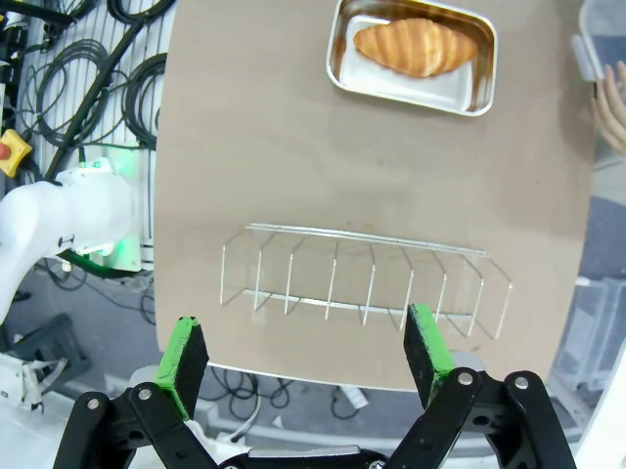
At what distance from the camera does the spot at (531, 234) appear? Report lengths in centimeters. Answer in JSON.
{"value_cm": 40.0}
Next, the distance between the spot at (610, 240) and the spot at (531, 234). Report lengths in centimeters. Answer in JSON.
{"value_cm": 128.7}
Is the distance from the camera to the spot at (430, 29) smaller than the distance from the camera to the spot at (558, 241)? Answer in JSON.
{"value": true}
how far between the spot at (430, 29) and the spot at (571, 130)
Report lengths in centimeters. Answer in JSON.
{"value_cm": 23.4}
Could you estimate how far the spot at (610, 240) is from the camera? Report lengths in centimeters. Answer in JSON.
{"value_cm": 117.2}
